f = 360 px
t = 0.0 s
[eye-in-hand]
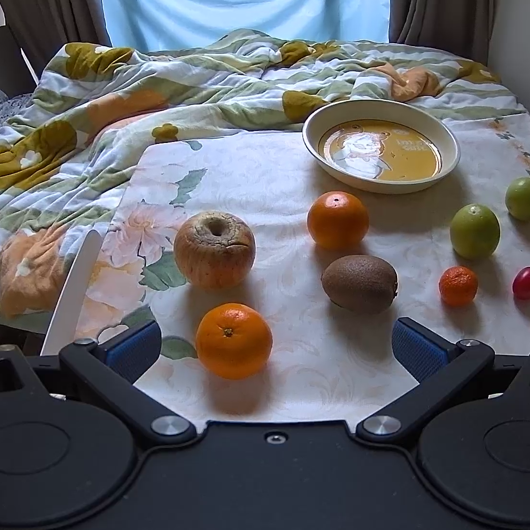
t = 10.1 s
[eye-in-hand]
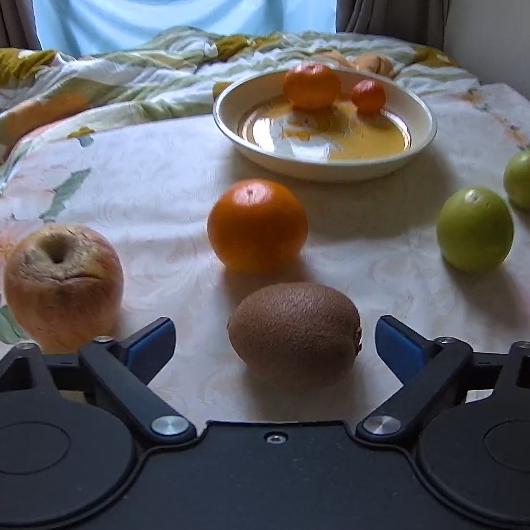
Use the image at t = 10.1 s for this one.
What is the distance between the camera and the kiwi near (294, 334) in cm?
The kiwi near (294, 334) sits about 14.8 cm away.

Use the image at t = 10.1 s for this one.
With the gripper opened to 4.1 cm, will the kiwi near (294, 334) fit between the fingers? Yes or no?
no

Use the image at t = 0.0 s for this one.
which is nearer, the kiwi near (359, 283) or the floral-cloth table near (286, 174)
Going with the kiwi.

